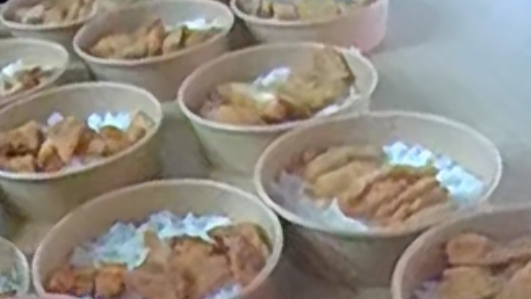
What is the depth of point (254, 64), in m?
0.681
